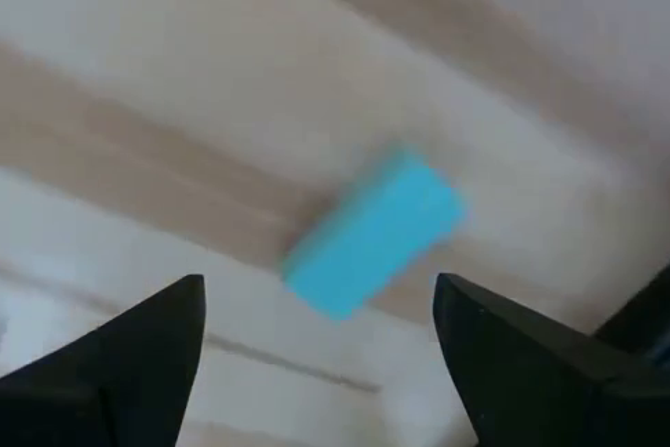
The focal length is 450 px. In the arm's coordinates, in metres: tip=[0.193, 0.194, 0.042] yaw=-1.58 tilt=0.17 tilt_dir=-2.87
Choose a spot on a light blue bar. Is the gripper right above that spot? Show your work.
Light blue bar: at (374, 235)
Where the gripper would land: (307, 209)
Error right in the image ≈ 0.019 m
Error up in the image ≈ -0.002 m
Image right, in the arm's axes = (cos(yaw), sin(yaw)) = (cos(-1.58), sin(-1.58)) = (-0.009, -1.000)
Image up, in the arm's axes = (-sin(yaw), cos(yaw)) = (1.000, -0.009)
Move = error right * image right + error up * image up = 0.019 * (-0.009, -1.000) + (-0.002) * (1.000, -0.009) = (-0.002, -0.019) m
Target = tip + move = (0.193, 0.194) + (-0.002, -0.019) = (0.191, 0.175) m
Distance to move = sqrt((-0.002)^2 + (-0.019)^2) = 0.019 m
Lined up (within 0.02 m)? 0.019 < 0.02, so yes
